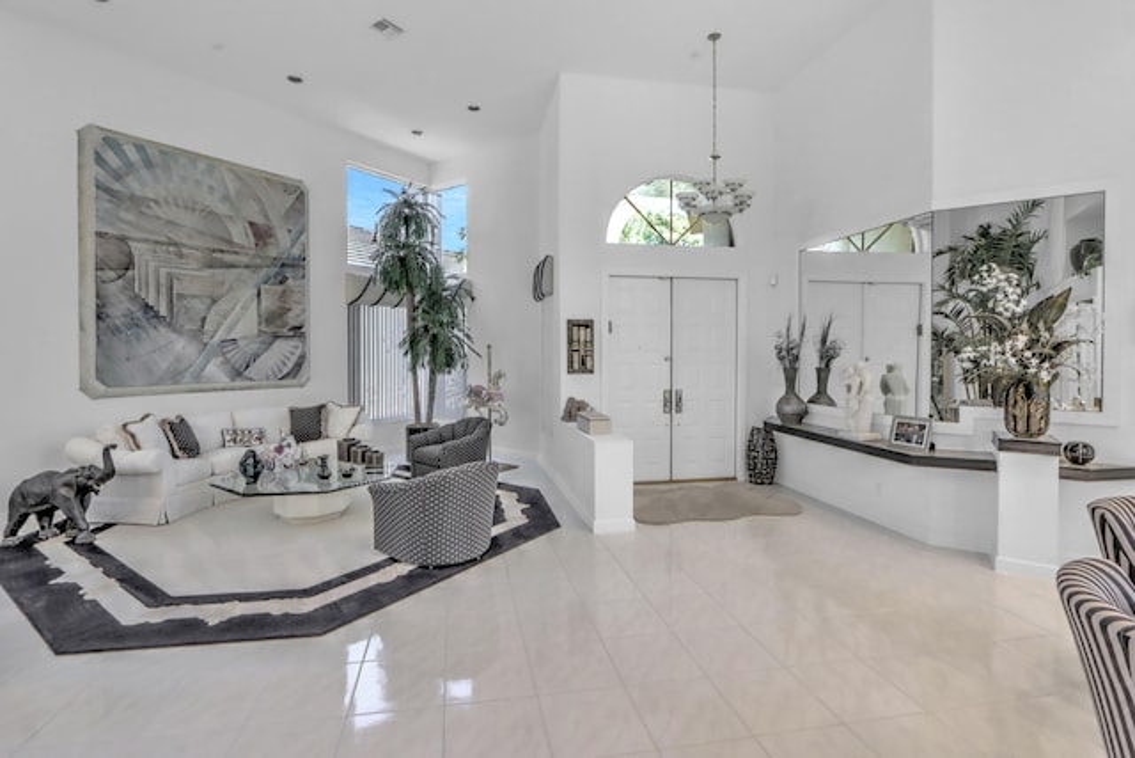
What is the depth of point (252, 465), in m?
5.16
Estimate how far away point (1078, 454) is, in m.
4.13
